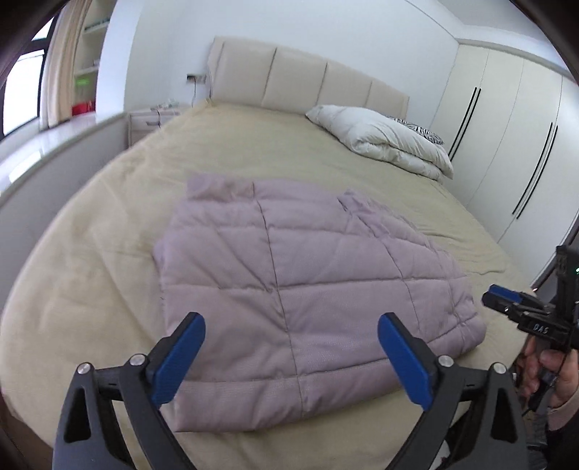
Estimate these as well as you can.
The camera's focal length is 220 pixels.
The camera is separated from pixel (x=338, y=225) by 26.2 cm.
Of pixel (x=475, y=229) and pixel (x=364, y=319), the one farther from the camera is pixel (x=475, y=229).
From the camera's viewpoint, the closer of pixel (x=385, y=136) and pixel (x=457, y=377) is pixel (x=457, y=377).
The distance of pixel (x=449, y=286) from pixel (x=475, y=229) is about 86.2 cm.
